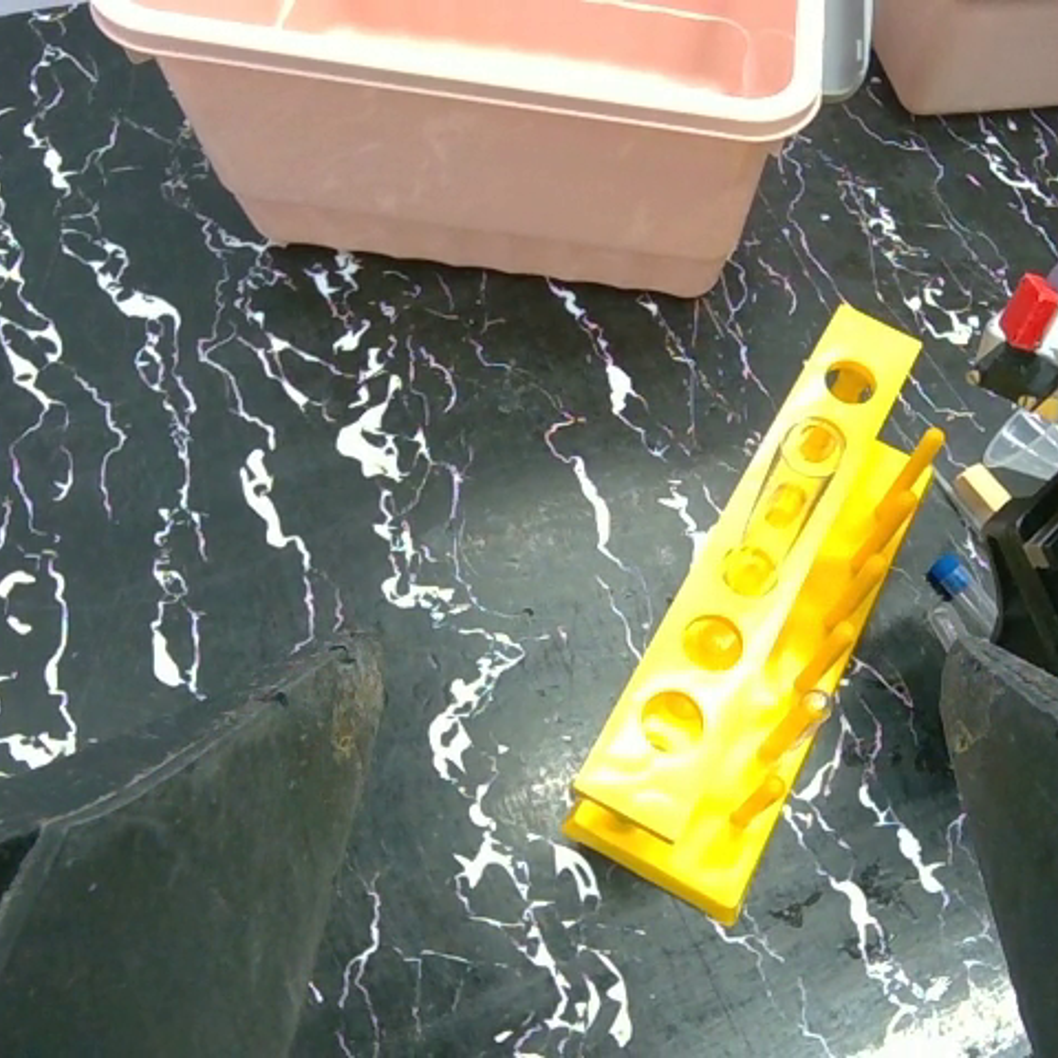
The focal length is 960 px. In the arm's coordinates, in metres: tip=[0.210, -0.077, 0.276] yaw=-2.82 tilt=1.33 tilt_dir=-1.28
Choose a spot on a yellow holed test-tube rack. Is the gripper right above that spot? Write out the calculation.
Yellow holed test-tube rack: at (686, 776)
Spot straight below the gripper: (582, 862)
Gap right in the image: about 0.029 m
Gap up in the image: about 0.017 m
Image right, in the arm's axes = (cos(yaw), sin(yaw)) = (cos(-2.82), sin(-2.82)) = (-0.949, -0.316)
Image up, in the arm's axes = (-sin(yaw), cos(yaw)) = (0.316, -0.949)
Move = gap right * image right + gap up * image up = 0.029 * (-0.949, -0.316) + 0.017 * (0.316, -0.949) = (-0.022, -0.025) m
Goal = tip + move = (0.210, -0.077) + (-0.022, -0.025) = (0.188, -0.102) m
Distance to move = sqrt((-0.022)^2 + (-0.025)^2) = 0.033 m
Lined up (within 0.02 m)? 0.033 >= 0.02, so no
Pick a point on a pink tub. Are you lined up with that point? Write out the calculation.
Pink tub: at (536, 137)
Spot straight below the gripper: (582, 862)
Gap right in the image: about -0.036 m
Gap up in the image: about 0.271 m
Image right, in the arm's axes = (cos(yaw), sin(yaw)) = (cos(-2.82), sin(-2.82)) = (-0.949, -0.316)
Image up, in the arm's axes = (-sin(yaw), cos(yaw)) = (0.316, -0.949)
Move = gap right * image right + gap up * image up = -0.036 * (-0.949, -0.316) + 0.271 * (0.316, -0.949) = (0.120, -0.246) m
Goal = tip + move = (0.210, -0.077) + (0.120, -0.246) = (0.330, -0.323) m
Distance to move = sqrt(0.120^2 + (-0.246)^2) = 0.274 m
Lined up (within 0.02 m)? 0.274 >= 0.02, so no
